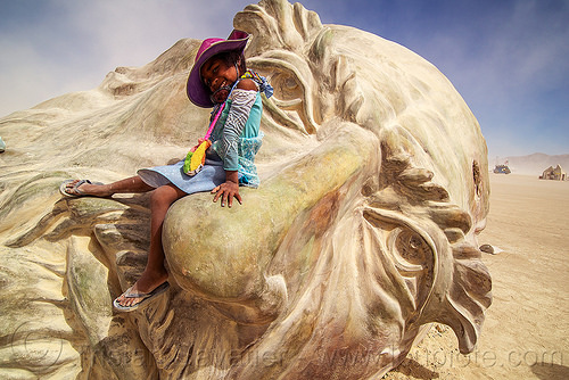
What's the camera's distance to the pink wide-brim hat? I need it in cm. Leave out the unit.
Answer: 126
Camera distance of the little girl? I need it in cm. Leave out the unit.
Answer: 128
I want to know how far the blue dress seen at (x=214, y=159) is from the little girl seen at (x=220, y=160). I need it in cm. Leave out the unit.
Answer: 2
